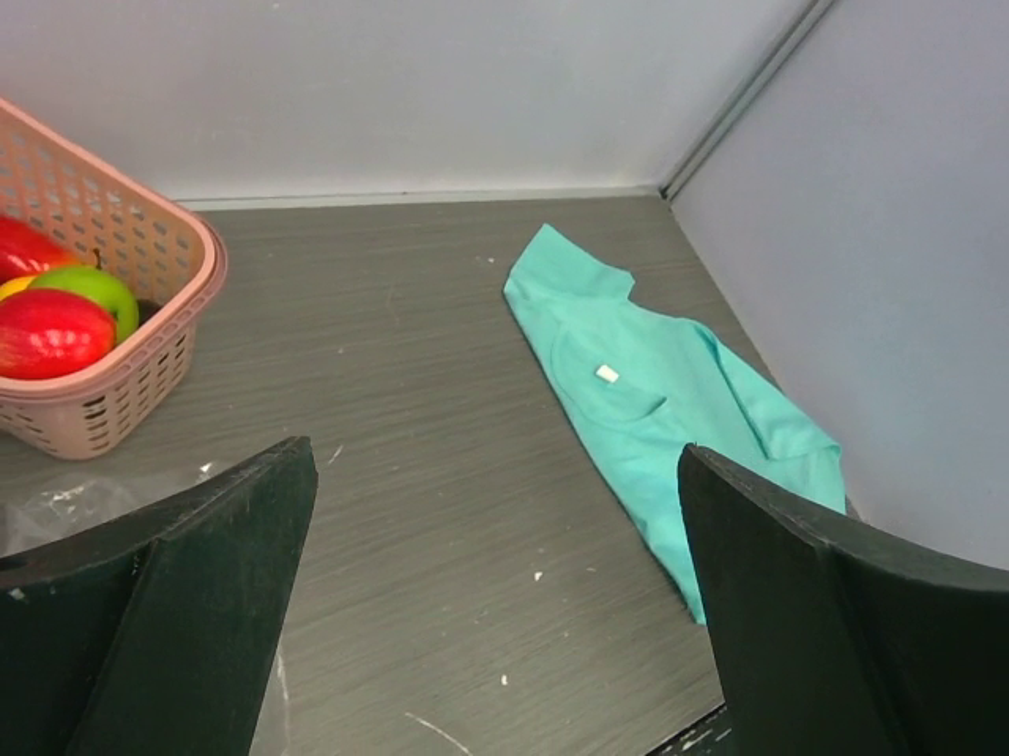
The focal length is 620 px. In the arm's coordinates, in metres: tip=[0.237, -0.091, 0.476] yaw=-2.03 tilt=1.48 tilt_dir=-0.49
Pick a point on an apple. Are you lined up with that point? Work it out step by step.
Apple: pixel (54, 331)
Spot straight below the gripper: (301, 693)
Offset right in the picture ~ -0.213 m
Offset up in the picture ~ 0.185 m
Picture right, in the arm's axes = (cos(yaw), sin(yaw)) = (cos(-2.03), sin(-2.03)) = (-0.443, -0.896)
Picture up, in the arm's axes = (-sin(yaw), cos(yaw)) = (0.896, -0.443)
Move = offset right * picture right + offset up * picture up = -0.213 * (-0.443, -0.896) + 0.185 * (0.896, -0.443) = (0.260, 0.109) m
New position = tip + move = (0.237, -0.091) + (0.260, 0.109) = (0.497, 0.018) m
Distance to move = sqrt(0.260**2 + 0.109**2) = 0.282 m
Lined up (within 0.02 m)? 0.282 >= 0.02, so no
